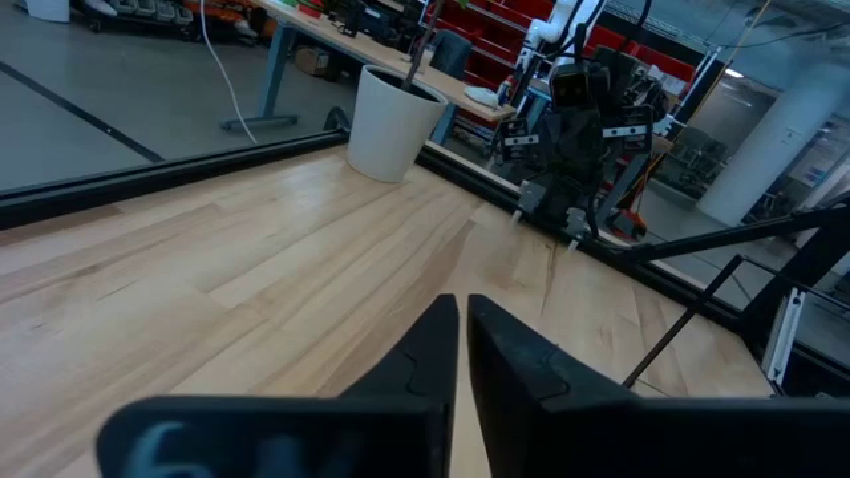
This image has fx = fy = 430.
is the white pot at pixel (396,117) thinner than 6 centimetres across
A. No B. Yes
A
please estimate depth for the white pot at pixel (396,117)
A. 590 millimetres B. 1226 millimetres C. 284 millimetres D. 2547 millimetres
A
